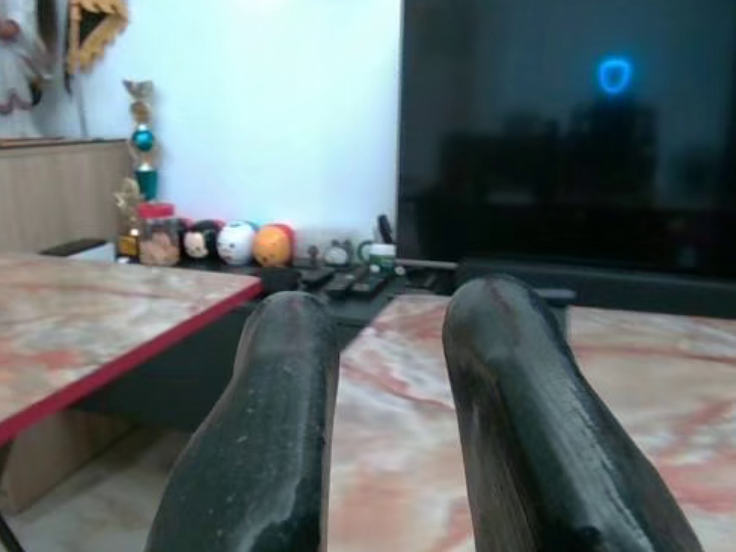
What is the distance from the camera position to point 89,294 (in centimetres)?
84.2

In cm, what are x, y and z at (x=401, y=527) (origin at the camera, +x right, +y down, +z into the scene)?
(2.0, 15.2, 36.4)

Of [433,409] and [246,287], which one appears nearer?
[433,409]

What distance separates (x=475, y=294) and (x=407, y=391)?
1.497ft

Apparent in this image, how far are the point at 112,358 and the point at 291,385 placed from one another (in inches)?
23.80

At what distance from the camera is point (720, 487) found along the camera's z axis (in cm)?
40.6

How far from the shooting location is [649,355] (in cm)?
64.0

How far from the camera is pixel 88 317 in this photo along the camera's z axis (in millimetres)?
748

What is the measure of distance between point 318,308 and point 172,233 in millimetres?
1608

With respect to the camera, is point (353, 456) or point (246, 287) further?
point (246, 287)

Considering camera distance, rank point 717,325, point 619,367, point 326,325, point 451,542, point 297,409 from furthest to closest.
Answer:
1. point 717,325
2. point 619,367
3. point 451,542
4. point 326,325
5. point 297,409

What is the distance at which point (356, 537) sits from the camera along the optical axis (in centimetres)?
35.3

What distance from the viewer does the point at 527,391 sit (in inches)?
2.81

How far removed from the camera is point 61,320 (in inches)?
28.90

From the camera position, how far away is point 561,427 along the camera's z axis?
66 millimetres

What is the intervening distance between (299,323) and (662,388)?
550 millimetres

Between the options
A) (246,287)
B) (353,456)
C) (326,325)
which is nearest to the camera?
(326,325)

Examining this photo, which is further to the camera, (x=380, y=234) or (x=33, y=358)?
(x=380, y=234)

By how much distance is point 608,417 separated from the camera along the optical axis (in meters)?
0.069

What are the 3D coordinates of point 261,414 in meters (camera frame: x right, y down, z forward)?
(-0.012, 0.016, 0.068)

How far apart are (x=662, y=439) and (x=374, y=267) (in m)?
1.092

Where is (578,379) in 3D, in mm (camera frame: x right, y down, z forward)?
(26, 13, 75)

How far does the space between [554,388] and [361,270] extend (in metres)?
1.444
